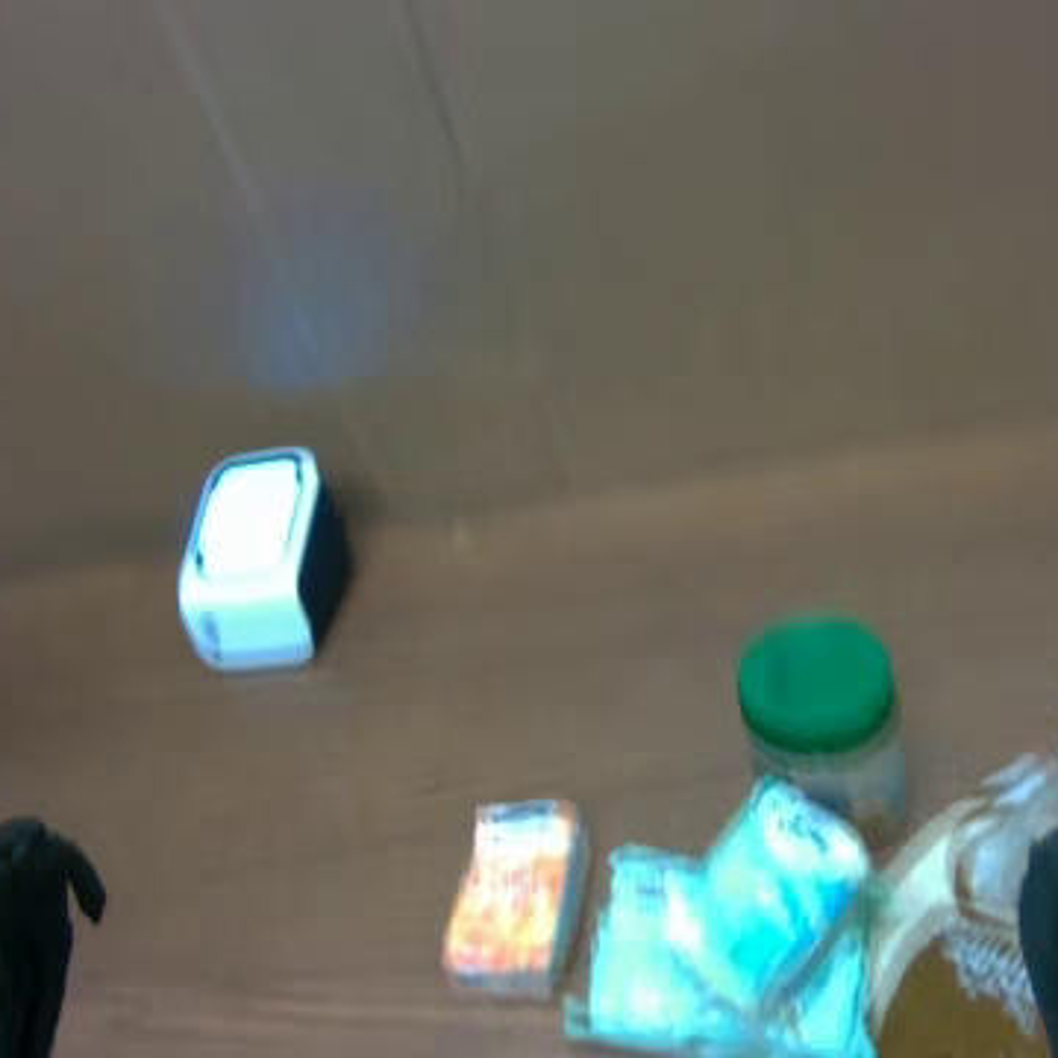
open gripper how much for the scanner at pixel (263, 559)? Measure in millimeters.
112 millimeters
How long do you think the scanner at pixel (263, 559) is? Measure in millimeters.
157 millimeters
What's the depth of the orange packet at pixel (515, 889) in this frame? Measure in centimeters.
42.3 centimeters
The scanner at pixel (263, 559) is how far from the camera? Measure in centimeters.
62.5 centimeters
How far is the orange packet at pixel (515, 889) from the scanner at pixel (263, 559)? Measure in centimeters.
30.2 centimeters
